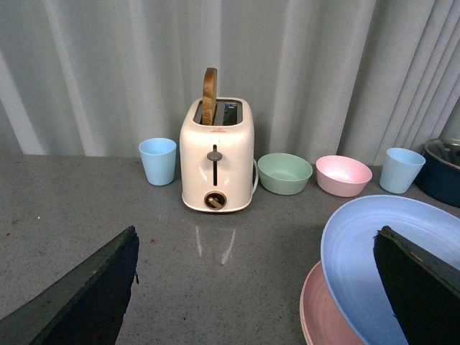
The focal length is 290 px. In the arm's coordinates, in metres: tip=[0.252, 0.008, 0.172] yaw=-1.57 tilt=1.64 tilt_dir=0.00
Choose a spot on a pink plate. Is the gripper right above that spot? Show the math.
Pink plate: at (323, 316)
Spot straight below the gripper: below the picture
Offset right in the picture: about 0.120 m
Offset up in the picture: about 0.167 m
Picture right, in the arm's axes = (cos(yaw), sin(yaw)) = (cos(-1.57), sin(-1.57)) = (0.001, -1.000)
Picture up, in the arm's axes = (-sin(yaw), cos(yaw)) = (1.000, 0.001)
Move = offset right * picture right + offset up * picture up = 0.120 * (0.001, -1.000) + 0.167 * (1.000, 0.001) = (0.167, -0.120) m
Goal = tip + move = (0.252, 0.008) + (0.167, -0.120) = (0.419, -0.112) m
Distance to move = sqrt(0.167^2 + (-0.120)^2) = 0.206 m
Lined up (within 0.02 m)? 0.206 >= 0.02, so no
